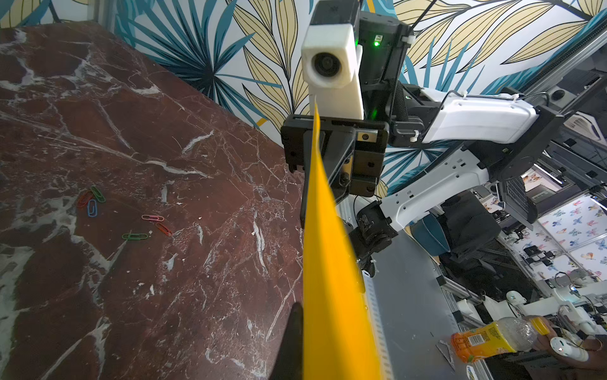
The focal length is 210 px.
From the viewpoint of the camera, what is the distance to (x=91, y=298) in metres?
0.23

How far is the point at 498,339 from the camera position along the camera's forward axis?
51.6 centimetres

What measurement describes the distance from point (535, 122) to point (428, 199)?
18.5 centimetres

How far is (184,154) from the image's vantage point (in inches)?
17.12

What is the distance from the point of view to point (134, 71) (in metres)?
0.49

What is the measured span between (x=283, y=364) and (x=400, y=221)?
44.4 cm

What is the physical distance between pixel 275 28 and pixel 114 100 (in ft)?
1.29

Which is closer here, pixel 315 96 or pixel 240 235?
pixel 315 96

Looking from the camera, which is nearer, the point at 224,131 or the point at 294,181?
the point at 224,131

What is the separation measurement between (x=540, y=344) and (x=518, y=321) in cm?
4.7

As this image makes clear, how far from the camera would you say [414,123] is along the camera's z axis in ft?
0.87

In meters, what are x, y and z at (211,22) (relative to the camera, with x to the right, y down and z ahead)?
(-0.236, -0.398, 0.544)

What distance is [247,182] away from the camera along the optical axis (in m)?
0.50

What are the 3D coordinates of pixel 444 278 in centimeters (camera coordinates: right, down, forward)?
(52.5, 30.9, 78.5)

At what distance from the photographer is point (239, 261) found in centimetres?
36.7

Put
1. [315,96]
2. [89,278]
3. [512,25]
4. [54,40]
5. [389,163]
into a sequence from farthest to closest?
[389,163] → [512,25] → [54,40] → [89,278] → [315,96]

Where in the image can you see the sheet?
(329, 263)

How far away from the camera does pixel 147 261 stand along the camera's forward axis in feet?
0.94
